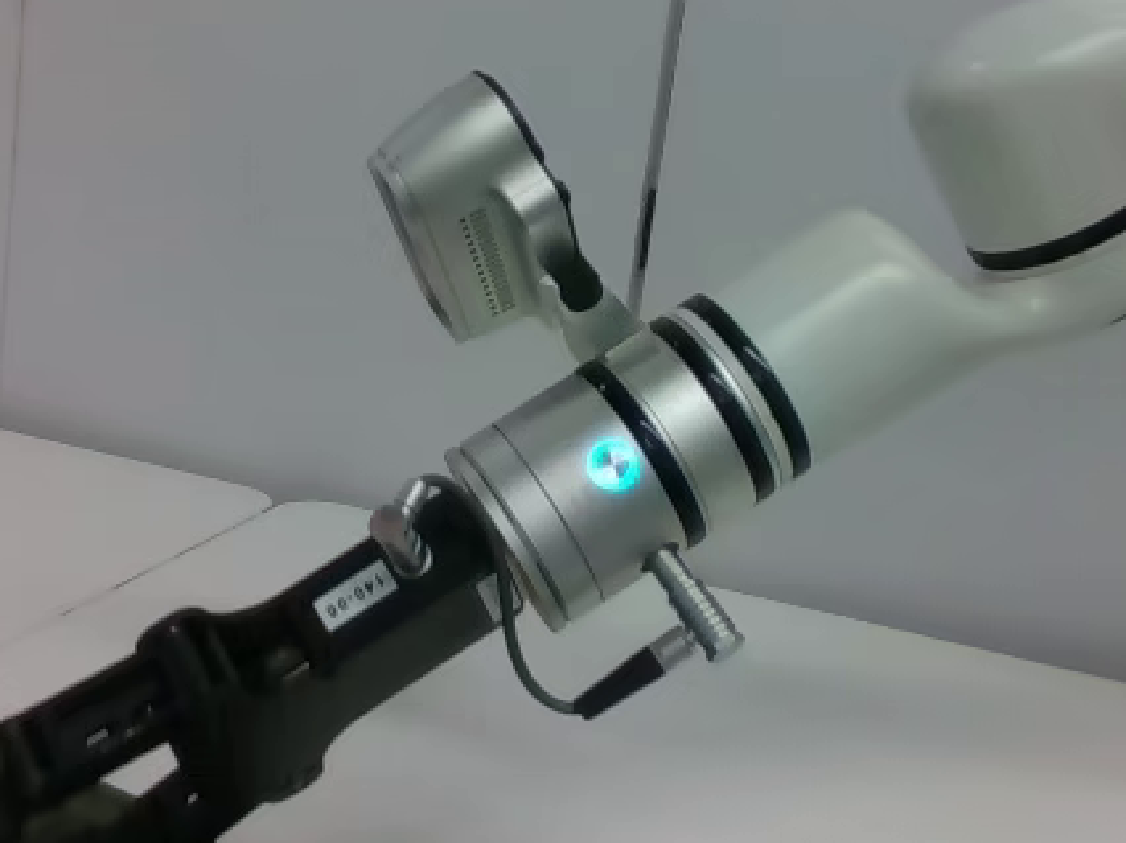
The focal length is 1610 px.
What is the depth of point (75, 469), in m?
0.895
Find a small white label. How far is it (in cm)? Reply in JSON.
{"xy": [360, 590], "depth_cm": 47.7}
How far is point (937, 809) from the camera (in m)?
0.609
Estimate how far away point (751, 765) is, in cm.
63.0
